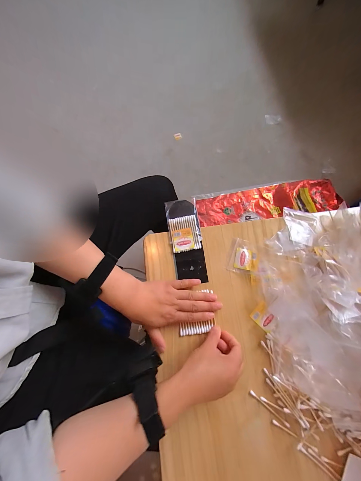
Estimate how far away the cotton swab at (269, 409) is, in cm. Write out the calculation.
Edge pixels: (250, 390), (290, 426)
Physical size ≈ 8.5 cm
Size in pixels = √((290 − 250)² + (426 − 390)²) = 54 px
Focal length ≈ 190 px
Depth = focal length × physical size / size in pixels = 190 × 8.5 / 54 = 29.9 cm
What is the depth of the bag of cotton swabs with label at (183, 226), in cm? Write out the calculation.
Edge pixels: (178, 200), (188, 251)
Physical size ≈ 10.7 cm
Size in pixels = √((188 − 178)² + (251 − 200)²) = 52 px
Depth = focal length × physical size / size in pixels = 190 × 10.7 / 52 = 39.1 cm
